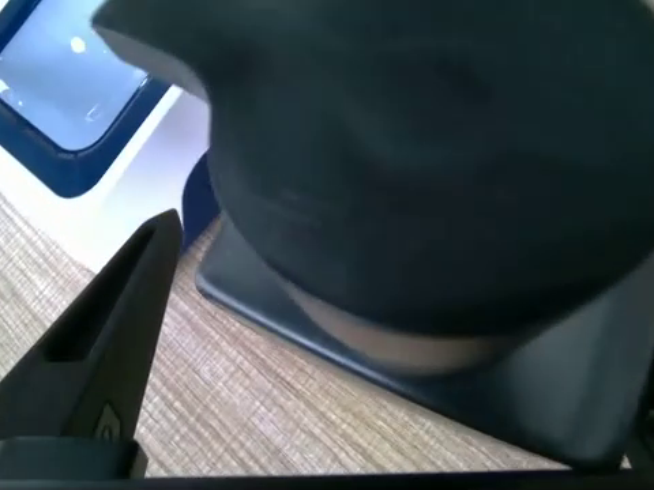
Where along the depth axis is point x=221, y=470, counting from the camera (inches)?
5.9 inches
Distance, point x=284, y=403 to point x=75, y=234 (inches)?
3.4 inches
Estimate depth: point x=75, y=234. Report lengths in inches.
5.1 inches
